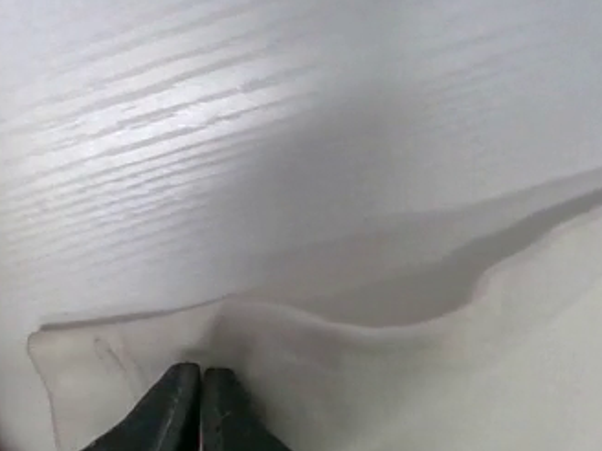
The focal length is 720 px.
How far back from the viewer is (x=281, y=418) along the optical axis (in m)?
0.140

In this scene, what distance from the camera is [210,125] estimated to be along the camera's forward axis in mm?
135

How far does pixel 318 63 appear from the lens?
0.433 ft

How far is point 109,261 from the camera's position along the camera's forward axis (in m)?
0.140

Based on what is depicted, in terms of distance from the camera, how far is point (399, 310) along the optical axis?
138 millimetres

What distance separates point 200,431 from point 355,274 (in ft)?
0.145

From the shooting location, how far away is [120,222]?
5.45 inches

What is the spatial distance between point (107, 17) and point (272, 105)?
34 mm

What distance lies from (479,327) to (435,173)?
0.030m

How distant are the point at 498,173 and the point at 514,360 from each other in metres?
0.036

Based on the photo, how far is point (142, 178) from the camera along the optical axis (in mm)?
137

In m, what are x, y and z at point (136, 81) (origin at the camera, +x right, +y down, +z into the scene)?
(-0.031, -0.027, 0.134)

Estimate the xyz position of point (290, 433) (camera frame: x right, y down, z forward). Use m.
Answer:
(-0.002, 0.042, 0.141)

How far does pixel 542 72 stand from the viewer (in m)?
0.131

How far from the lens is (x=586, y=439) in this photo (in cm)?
14.3

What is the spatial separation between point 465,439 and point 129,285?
0.074 metres

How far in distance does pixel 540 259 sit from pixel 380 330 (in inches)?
1.26

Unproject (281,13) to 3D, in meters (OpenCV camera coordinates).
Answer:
(-0.004, -0.037, 0.131)
